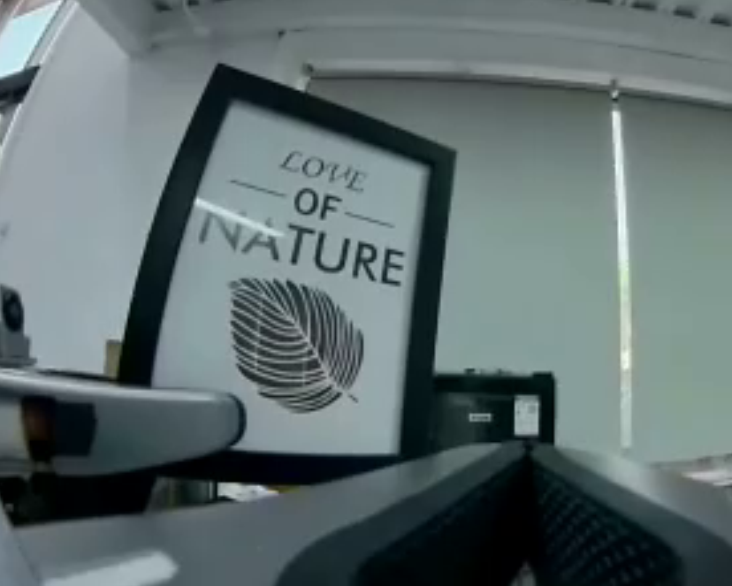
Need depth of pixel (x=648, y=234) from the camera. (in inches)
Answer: 60.4 inches.
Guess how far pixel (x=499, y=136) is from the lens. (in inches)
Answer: 72.0 inches.
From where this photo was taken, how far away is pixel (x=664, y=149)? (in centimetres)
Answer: 155.8 centimetres.
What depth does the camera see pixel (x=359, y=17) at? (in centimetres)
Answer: 190.6 centimetres.
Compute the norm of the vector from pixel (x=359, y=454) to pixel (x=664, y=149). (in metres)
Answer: 2.170 metres.
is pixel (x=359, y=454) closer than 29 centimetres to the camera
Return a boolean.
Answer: True
